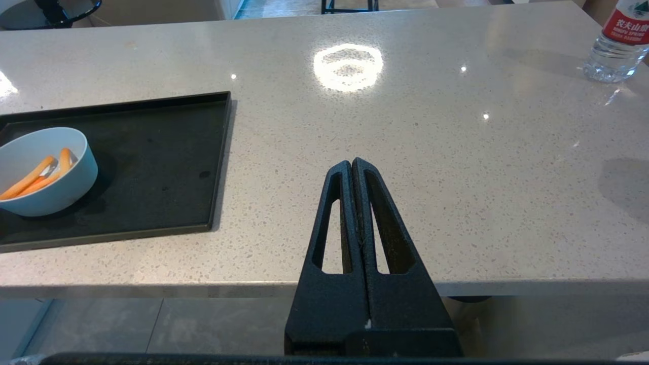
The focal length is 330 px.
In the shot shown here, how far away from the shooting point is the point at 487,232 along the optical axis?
13.26 inches

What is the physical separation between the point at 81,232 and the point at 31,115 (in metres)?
0.271

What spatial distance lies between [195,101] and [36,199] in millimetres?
238

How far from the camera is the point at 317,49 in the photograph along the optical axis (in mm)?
593

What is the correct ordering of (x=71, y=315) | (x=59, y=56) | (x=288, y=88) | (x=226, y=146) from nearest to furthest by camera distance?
(x=226, y=146)
(x=288, y=88)
(x=59, y=56)
(x=71, y=315)

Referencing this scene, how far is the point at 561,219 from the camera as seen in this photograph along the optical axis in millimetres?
342

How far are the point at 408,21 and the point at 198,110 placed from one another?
446 millimetres

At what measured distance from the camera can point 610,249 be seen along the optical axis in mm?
317

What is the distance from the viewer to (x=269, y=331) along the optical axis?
41.85 inches

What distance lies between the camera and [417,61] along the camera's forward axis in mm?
547

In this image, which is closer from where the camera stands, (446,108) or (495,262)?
(495,262)

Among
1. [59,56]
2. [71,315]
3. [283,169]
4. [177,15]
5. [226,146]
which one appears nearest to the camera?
[283,169]

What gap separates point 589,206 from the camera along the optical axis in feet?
1.146

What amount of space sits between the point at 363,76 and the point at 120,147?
0.379 metres

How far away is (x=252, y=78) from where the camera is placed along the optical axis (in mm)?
542

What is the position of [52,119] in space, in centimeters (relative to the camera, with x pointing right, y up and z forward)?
(-41.9, 10.4, 49.4)

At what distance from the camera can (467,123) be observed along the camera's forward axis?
442 millimetres

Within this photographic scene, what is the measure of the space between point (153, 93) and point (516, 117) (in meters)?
0.558

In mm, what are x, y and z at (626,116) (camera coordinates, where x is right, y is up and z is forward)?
(409, 96, 433)

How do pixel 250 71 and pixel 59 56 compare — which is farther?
pixel 59 56

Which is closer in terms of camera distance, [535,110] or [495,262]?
[495,262]

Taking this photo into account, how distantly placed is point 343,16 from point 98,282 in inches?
24.75

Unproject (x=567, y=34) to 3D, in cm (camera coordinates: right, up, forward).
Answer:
(43.7, 27.6, 57.5)
